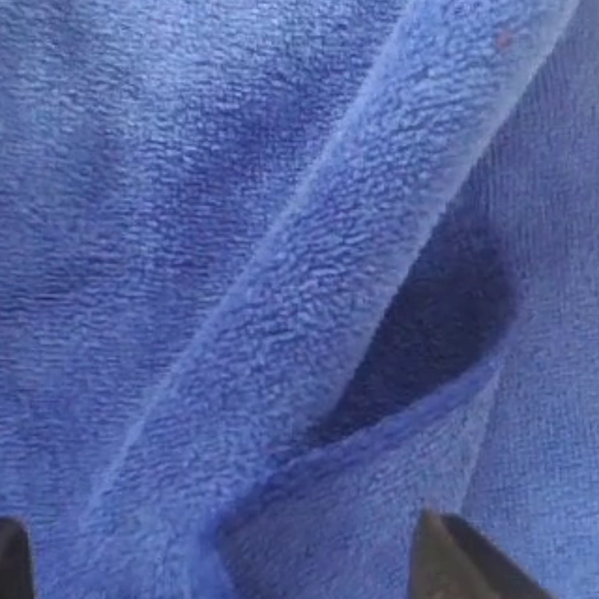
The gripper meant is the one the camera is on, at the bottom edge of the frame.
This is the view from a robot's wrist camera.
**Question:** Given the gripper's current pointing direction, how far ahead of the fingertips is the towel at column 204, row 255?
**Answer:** about 4.9 centimetres

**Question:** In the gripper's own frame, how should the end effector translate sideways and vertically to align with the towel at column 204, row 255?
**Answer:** 0.2 centimetres to the left, 3.0 centimetres up

